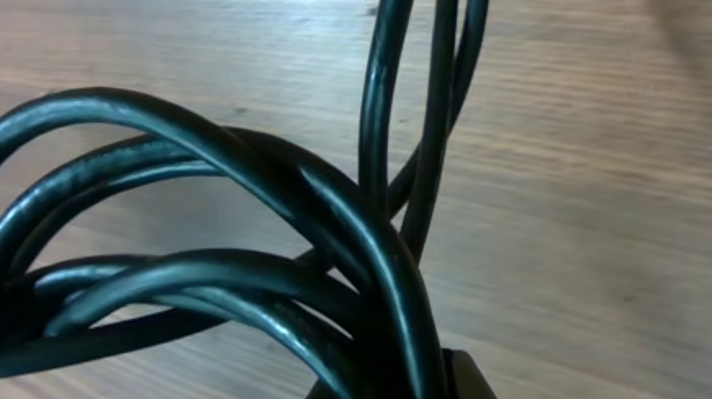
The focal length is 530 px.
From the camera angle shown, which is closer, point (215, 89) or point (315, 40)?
point (315, 40)

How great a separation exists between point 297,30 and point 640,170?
158 mm

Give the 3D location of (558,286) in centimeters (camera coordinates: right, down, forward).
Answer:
(8.4, 3.6, 21.4)

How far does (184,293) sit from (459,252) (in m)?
0.16

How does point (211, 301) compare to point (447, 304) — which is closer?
point (211, 301)

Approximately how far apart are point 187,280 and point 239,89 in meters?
0.20

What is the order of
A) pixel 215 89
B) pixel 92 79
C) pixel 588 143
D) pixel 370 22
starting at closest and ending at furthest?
pixel 588 143 < pixel 370 22 < pixel 215 89 < pixel 92 79

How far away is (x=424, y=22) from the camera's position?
0.695 feet

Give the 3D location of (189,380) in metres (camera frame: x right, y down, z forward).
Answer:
(-0.104, 0.114, 0.350)

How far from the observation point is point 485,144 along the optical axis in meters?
0.21

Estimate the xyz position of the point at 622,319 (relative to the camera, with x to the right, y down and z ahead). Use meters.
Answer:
(0.107, 0.048, 0.204)

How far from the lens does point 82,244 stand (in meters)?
0.37

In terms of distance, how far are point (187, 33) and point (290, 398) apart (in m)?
0.21

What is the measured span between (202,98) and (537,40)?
0.17 metres

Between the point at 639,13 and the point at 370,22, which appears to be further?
the point at 370,22

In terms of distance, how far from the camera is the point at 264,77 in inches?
10.20

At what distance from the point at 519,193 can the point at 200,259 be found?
0.16 meters

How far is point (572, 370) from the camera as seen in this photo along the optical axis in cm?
22.1

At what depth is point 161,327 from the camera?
95 mm

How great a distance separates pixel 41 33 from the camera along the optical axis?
1.082 feet

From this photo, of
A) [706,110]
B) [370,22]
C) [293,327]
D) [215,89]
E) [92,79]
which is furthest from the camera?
[92,79]

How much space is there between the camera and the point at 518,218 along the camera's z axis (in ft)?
0.71

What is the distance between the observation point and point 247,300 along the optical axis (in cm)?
8.1
